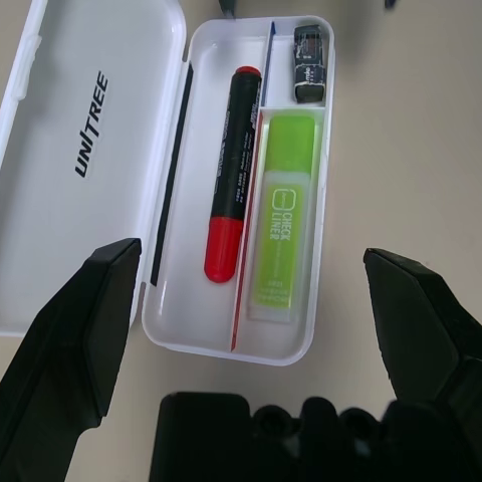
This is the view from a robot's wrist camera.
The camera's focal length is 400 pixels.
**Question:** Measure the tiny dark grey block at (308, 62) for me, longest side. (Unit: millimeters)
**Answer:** 46 mm

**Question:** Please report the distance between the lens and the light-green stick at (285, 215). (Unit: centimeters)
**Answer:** 20.3 cm

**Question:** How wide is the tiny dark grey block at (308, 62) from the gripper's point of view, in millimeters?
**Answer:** 16 mm

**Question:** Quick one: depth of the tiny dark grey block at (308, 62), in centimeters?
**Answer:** 22.2 cm

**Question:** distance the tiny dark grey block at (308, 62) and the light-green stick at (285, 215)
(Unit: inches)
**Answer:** 3.6 in

